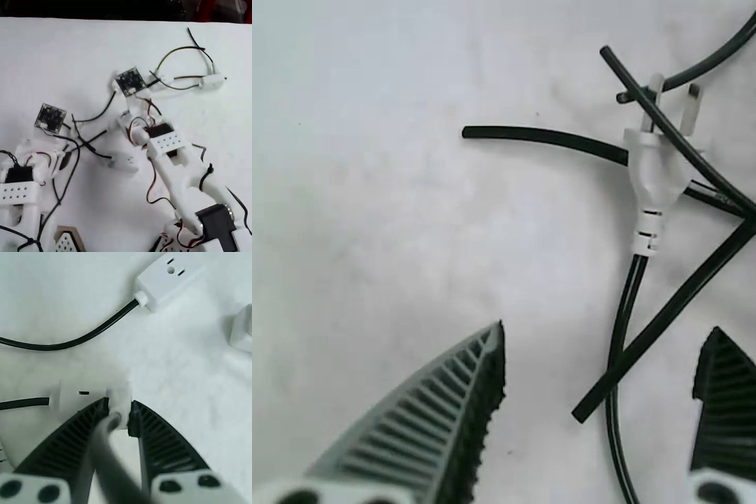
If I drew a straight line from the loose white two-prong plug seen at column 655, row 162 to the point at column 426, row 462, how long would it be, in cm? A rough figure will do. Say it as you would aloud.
eleven centimetres
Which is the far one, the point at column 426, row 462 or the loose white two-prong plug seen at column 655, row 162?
the loose white two-prong plug seen at column 655, row 162
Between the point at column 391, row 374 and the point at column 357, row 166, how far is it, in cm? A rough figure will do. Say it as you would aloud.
eight centimetres
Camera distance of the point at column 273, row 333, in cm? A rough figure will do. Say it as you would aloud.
nineteen centimetres
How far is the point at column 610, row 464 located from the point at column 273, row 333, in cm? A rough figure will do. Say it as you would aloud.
thirteen centimetres
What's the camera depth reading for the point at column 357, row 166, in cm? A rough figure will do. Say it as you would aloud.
nineteen centimetres
